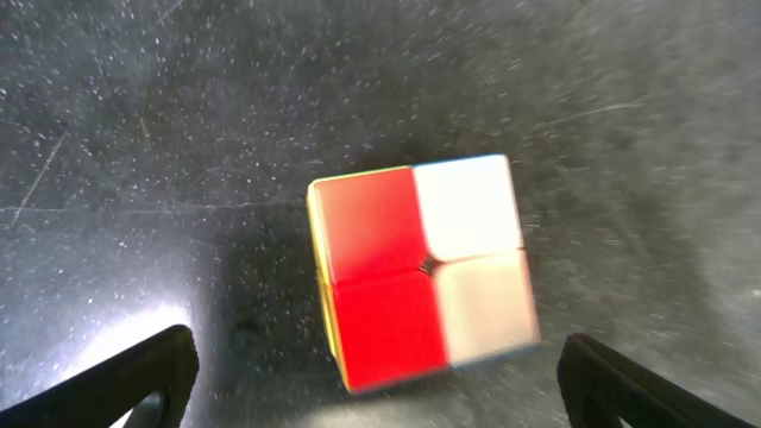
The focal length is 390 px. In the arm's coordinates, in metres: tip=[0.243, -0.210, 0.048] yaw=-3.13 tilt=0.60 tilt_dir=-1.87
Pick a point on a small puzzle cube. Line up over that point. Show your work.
Small puzzle cube: at (415, 276)
Spot straight below the gripper: (372, 328)
Gap right in the picture ≈ 0.012 m
Gap up in the picture ≈ 0.015 m
Picture right, in the arm's axes = (cos(yaw), sin(yaw)) = (cos(-3.13), sin(-3.13)) = (-1.000, -0.012)
Picture up, in the arm's axes = (-sin(yaw), cos(yaw)) = (0.012, -1.000)
Move = gap right × picture right + gap up × picture up = 0.012 × (-1.000, -0.012) + 0.015 × (0.012, -1.000) = (-0.012, -0.015) m
New position = tip + move = (0.243, -0.210) + (-0.012, -0.015) = (0.231, -0.225) m
Distance to move = √((-0.012)² + (-0.015)²) = 0.019 m
Lined up to begin with (within 0.02 m)? 0.019 < 0.02, so yes
